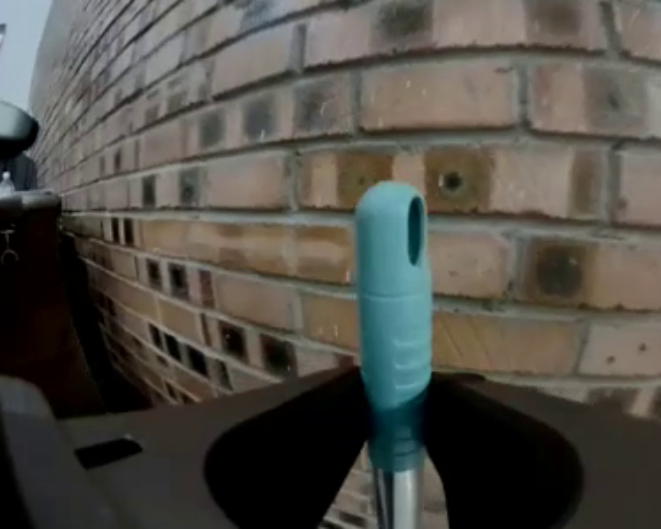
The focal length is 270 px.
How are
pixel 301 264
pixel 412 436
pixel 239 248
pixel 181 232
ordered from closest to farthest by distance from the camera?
1. pixel 412 436
2. pixel 301 264
3. pixel 239 248
4. pixel 181 232

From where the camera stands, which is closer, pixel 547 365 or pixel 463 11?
pixel 463 11

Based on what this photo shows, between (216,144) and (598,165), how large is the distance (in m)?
0.338

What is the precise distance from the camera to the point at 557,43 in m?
0.099

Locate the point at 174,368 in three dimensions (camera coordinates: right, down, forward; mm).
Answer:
(-282, 184, 455)

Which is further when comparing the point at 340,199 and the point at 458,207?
the point at 340,199

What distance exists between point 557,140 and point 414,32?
0.129 m

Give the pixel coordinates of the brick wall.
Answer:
(571, 91)

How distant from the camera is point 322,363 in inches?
10.35

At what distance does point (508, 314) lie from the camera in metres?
0.163

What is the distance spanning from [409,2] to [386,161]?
5.05 inches

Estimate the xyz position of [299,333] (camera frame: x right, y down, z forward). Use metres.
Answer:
(-0.031, 0.068, 0.268)

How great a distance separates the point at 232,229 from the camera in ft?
0.924

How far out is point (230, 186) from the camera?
10.59 inches

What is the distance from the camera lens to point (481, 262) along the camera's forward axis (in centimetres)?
16.5

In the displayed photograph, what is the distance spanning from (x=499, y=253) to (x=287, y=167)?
18.6 cm

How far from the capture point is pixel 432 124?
0.159 metres

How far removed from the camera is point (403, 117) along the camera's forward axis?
16.8cm
